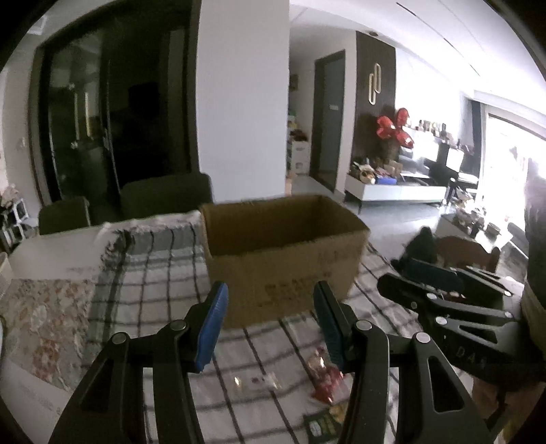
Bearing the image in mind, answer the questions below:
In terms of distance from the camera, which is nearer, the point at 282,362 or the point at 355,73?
the point at 282,362

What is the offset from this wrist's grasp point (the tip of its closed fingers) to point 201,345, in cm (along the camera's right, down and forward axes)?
(-2.7, 0.9, -6.1)

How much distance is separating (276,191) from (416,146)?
8.096ft

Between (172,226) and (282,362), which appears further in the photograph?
(172,226)

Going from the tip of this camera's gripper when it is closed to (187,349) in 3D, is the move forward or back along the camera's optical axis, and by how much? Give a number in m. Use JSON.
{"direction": "back", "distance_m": 0.064}

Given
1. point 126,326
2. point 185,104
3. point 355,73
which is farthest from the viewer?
point 355,73

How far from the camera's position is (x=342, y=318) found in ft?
0.271

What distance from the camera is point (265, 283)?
0.260 meters

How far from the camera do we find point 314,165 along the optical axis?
11.245 ft

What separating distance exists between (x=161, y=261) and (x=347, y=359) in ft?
1.521

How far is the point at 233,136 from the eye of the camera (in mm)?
1234

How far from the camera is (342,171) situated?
101.21 inches

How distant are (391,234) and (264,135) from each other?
5.380ft

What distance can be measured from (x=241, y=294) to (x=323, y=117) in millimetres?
3375

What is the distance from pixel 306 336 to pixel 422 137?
3379 mm

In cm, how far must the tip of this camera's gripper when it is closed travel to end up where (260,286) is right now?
13.4

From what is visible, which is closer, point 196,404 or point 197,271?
point 196,404

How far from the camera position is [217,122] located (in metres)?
1.160

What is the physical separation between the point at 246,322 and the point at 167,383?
26.6 cm

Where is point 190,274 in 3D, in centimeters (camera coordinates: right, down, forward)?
(-16.5, 8.7, 40.7)

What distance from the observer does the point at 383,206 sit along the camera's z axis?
8.184 ft

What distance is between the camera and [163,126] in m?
1.231

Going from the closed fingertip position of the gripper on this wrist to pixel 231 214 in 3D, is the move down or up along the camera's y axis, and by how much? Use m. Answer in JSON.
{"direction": "up", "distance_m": 0.065}

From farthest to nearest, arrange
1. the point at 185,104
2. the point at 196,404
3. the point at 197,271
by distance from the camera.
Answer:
the point at 185,104, the point at 197,271, the point at 196,404

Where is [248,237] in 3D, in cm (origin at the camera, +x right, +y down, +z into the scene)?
(-4.0, 1.0, 38.3)

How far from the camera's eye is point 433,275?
0.136 metres

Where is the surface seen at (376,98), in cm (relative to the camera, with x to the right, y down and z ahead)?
(129.1, -162.7, 192.7)
